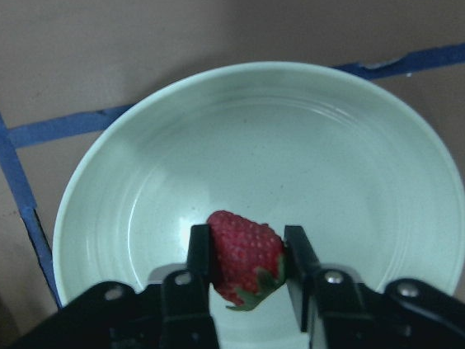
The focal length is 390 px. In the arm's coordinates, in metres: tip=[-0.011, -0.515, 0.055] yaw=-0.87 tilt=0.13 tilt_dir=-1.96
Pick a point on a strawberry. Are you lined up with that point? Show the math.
Strawberry: at (248, 247)
Where the gripper would land: (248, 248)
Gap right in the image ≈ -0.002 m
Gap up in the image ≈ 0.011 m
Image right, in the arm's axes = (cos(yaw), sin(yaw)) = (cos(-0.87), sin(-0.87)) = (0.645, -0.764)
Image up, in the arm's axes = (-sin(yaw), cos(yaw)) = (0.764, 0.645)
Move = gap right × image right + gap up × image up = -0.002 × (0.645, -0.764) + 0.011 × (0.764, 0.645) = (0.007, 0.009) m
New position = tip + move = (-0.011, -0.515) + (0.007, 0.009) = (-0.004, -0.506) m
Length of the move = √(0.007² + 0.009²) = 0.011 m
Lined up (within 0.02 m)? 0.011 < 0.02, so yes
